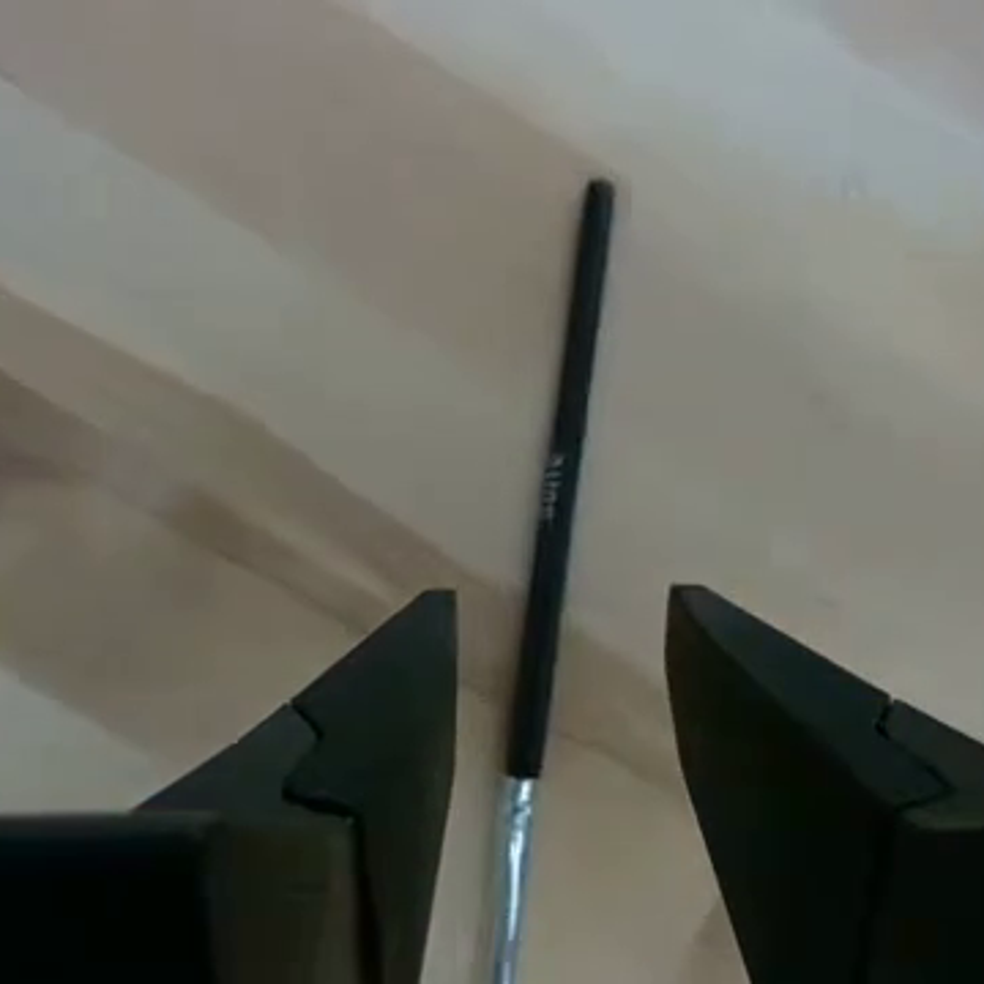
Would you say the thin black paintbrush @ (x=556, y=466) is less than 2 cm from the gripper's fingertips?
no
